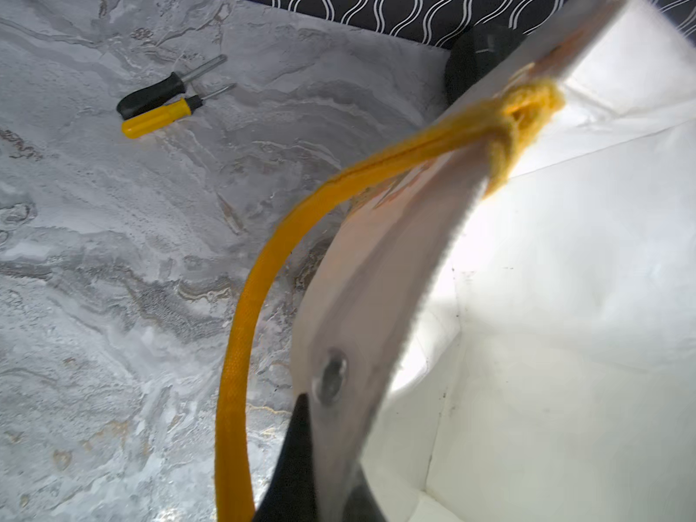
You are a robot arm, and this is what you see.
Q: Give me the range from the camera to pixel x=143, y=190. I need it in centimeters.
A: approx. 29.4 centimetres
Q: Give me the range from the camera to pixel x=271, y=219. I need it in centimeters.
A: approx. 33.1 centimetres
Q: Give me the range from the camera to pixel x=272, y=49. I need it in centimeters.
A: approx. 37.3 centimetres
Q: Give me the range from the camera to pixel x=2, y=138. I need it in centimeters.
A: approx. 26.0 centimetres
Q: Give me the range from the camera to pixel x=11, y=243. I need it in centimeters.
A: approx. 24.9 centimetres
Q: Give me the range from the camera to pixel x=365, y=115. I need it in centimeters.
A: approx. 39.8 centimetres
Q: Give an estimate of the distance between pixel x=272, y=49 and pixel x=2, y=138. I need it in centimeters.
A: approx. 31.3 centimetres
